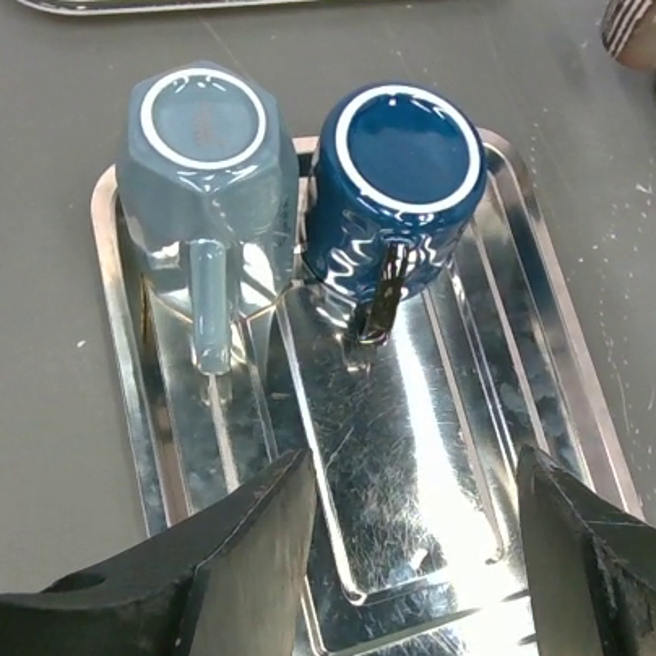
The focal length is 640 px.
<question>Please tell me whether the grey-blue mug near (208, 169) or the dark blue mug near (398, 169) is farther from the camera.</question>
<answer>The dark blue mug.</answer>
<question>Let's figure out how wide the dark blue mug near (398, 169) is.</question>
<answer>3.1 inches.</answer>
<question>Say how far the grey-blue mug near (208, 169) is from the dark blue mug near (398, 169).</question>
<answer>3.6 inches.</answer>
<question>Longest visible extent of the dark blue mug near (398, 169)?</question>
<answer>4.5 inches.</answer>
